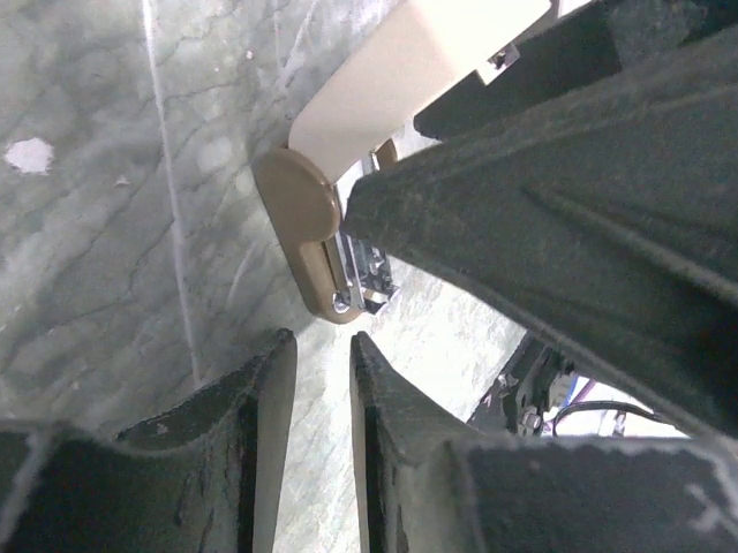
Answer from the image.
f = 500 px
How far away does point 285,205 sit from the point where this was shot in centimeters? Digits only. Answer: 12.7
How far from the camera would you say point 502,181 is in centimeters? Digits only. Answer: 8.4
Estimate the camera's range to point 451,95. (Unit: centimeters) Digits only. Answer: 14.4
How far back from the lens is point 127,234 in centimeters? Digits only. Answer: 10.5
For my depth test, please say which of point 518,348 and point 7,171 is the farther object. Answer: point 518,348
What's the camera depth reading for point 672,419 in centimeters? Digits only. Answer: 8.5
